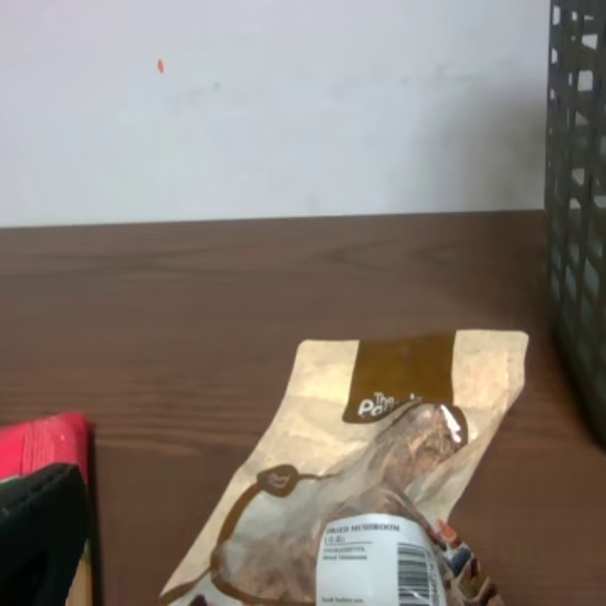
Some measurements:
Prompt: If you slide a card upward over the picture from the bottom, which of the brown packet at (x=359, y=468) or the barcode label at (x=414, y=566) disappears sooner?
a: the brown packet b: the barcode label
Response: b

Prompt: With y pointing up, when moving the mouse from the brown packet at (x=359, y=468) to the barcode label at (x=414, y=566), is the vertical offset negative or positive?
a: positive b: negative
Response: b

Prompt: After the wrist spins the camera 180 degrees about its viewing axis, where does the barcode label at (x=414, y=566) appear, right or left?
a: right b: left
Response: b

